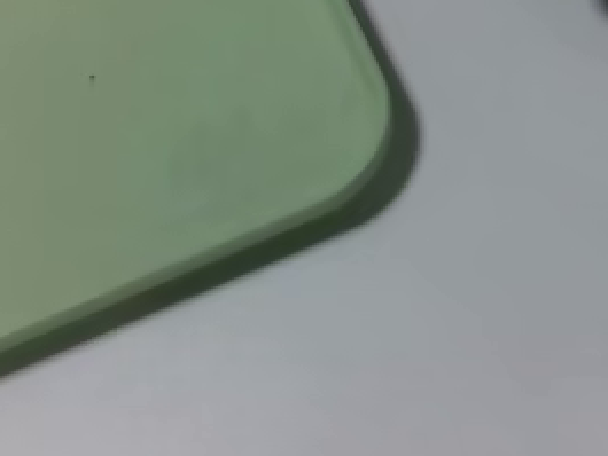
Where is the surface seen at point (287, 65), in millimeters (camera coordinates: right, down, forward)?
(-5, -50, 427)

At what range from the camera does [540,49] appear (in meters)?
0.417

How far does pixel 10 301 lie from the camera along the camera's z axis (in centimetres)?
41.2

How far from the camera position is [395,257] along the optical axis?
1.295 ft

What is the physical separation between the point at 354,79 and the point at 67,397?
124 mm

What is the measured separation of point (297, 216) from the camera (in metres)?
0.398

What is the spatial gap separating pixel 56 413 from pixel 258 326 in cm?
6.0

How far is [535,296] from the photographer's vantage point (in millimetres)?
380

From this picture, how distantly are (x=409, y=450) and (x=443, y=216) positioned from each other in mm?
69

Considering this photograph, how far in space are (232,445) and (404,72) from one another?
12.4cm

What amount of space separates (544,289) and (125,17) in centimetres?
16.5

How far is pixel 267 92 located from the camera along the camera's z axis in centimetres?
42.4

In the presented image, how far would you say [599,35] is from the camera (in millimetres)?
415

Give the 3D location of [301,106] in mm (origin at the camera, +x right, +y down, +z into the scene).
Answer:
(-1, -37, 419)

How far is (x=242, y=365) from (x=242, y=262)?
3.2 centimetres

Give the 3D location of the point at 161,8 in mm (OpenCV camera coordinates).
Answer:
(-46, -71, 448)

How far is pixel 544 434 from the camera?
1.187ft

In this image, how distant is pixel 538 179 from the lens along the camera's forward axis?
1.300 feet
